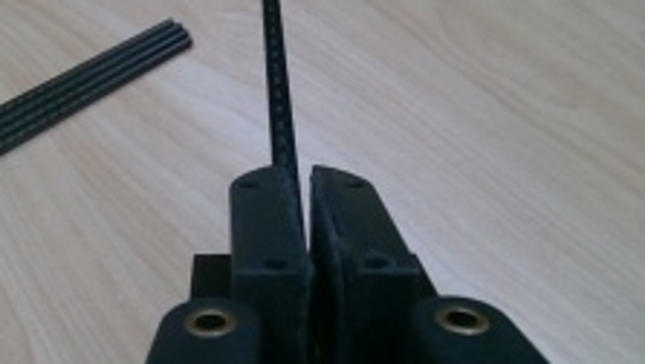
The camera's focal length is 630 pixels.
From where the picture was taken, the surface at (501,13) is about 0.306 meters away.
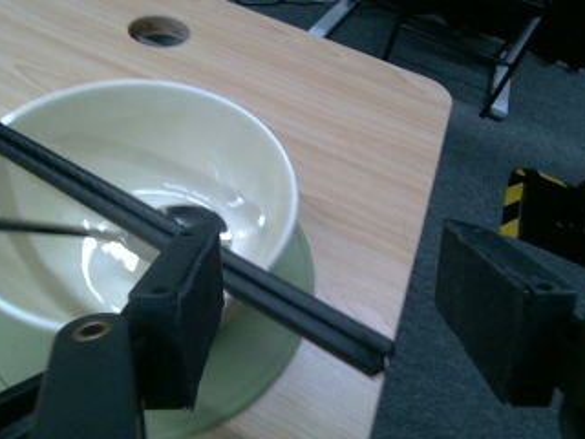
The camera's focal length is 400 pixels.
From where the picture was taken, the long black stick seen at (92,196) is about 0.128 meters away.
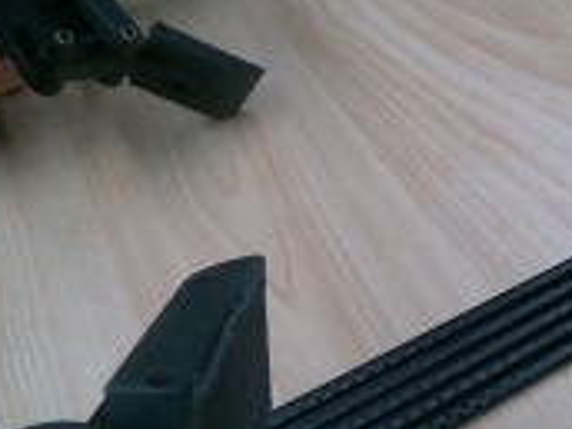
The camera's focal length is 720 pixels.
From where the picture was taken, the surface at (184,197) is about 0.247 meters away.
